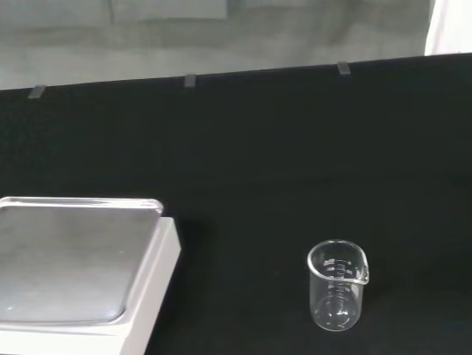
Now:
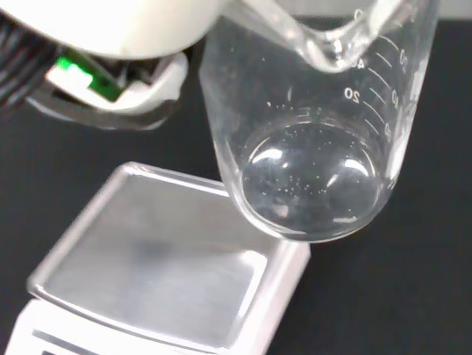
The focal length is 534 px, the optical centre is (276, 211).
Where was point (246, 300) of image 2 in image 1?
[131, 280]
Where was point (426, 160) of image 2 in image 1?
[264, 169]
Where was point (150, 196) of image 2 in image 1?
[25, 219]
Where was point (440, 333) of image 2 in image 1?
[295, 286]
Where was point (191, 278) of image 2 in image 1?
[77, 274]
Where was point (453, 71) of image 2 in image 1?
[274, 106]
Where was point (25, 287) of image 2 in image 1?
out of view
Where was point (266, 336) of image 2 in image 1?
[152, 315]
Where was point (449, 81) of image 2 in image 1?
[272, 112]
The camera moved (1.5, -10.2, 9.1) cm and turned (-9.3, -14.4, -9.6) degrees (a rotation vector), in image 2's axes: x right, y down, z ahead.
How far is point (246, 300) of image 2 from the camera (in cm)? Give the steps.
Match in image 1: (131, 280)
Lens distortion: small
Corrected for the turn = (131, 280) rotated by (9.3, 14.4, 9.6) degrees = (267, 179)
Parallax in y = 179 - 300 = -121 px
Pixels from centre = 179 - 211 = -32 px
Depth = (focal length × move down - pixels from centre × move ahead) / parallax = (534 × (-10.2) - (-32) × 9.1) / (-121) = (-5446.8 - (-291.2)) / (-121) = -5155.6 / (-121) = 42.6 cm
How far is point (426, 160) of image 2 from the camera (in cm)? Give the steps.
Match in image 1: (264, 169)
Lens distortion: small
Corrected for the turn = (264, 169) rotated by (9.3, 14.4, 9.6) degrees = (417, 87)
Parallax in y = 87 - 160 = -73 px
Pixels from centre = 87 - 211 = -124 px
Depth = (focal length × move down - pixels from centre × move ahead) / parallax = (534 × (-10.2) - (-124) × 9.1) / (-73) = (-5446.8 - (-1128.4)) / (-73) = -4318.4 / (-73) = 59.2 cm
